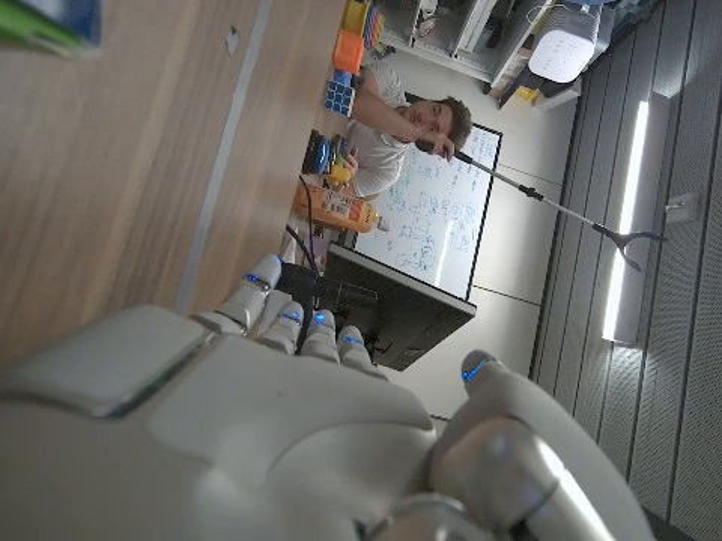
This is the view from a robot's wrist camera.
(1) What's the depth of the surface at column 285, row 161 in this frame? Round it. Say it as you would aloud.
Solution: forty-three centimetres
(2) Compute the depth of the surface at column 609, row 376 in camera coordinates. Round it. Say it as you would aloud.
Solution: one hundred sixty centimetres
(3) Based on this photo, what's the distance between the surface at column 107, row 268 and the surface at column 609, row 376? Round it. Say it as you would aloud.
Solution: two hundred seven centimetres
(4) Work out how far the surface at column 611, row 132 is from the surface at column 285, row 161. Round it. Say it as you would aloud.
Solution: two hundred thirty-nine centimetres
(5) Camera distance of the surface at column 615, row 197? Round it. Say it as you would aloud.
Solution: one hundred eighty-three centimetres
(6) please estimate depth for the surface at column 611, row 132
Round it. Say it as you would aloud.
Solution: one hundred ninety-nine centimetres
